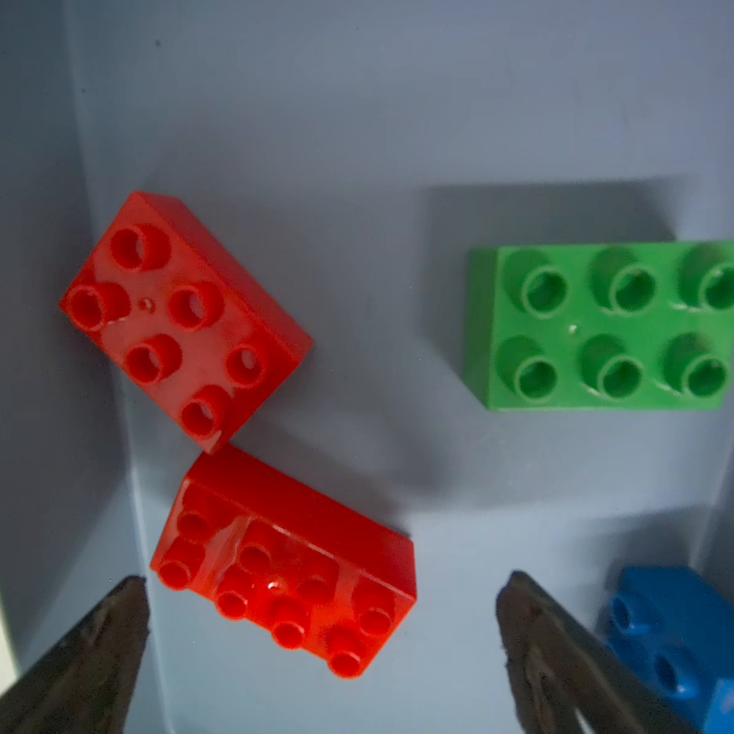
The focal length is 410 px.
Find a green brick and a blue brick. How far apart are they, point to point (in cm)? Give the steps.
Green brick: pixel (600, 327), depth ≈ 8.3 cm
Blue brick: pixel (682, 638), depth ≈ 10.0 cm
Difference in the image plane ≈ 7.6 cm
Depth difference = 10.0 - 8.3 = 1.7 cm
Straight-line distance = √(difference in the image plane² + depth difference²) = √(7.6² + 1.7²) = 7.8 cm
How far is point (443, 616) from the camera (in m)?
0.132
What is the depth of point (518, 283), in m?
0.079
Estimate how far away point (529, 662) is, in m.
0.084
